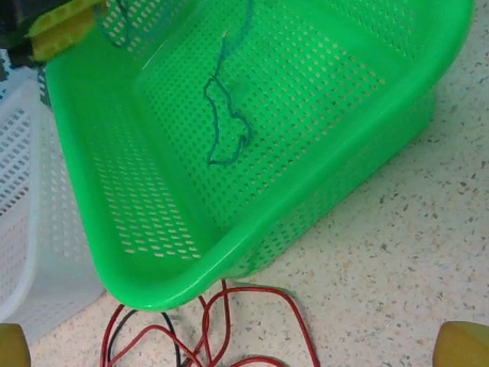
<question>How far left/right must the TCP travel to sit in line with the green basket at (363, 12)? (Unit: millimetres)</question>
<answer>96 right</answer>
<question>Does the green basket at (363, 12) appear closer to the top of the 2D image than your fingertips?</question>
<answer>yes</answer>
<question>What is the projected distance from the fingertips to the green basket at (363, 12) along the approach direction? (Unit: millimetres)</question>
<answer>252</answer>
